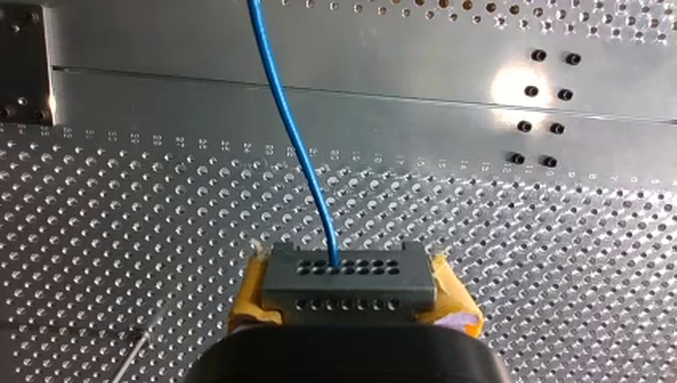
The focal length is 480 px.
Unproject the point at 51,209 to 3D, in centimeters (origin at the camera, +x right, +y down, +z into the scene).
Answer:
(-27.0, 0.5, 45.1)

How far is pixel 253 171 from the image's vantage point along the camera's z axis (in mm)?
443

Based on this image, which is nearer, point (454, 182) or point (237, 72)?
point (237, 72)

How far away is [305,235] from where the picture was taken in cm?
46.3

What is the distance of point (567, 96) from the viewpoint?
423 millimetres

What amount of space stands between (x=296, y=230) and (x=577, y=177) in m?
0.267

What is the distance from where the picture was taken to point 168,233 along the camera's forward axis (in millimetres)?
460

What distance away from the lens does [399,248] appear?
0.469 metres

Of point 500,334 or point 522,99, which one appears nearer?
point 522,99

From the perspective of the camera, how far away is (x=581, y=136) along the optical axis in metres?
0.436

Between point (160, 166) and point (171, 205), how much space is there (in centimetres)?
3.7

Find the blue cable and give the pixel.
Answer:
(291,134)

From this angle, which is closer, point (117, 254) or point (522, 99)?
point (522, 99)

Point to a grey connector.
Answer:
(350, 272)

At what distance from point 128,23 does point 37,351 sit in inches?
13.65

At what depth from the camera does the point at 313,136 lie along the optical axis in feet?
1.421

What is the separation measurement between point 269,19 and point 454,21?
155mm

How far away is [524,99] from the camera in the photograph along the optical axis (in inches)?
16.73

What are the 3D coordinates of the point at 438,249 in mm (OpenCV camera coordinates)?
(95, 44, 469)
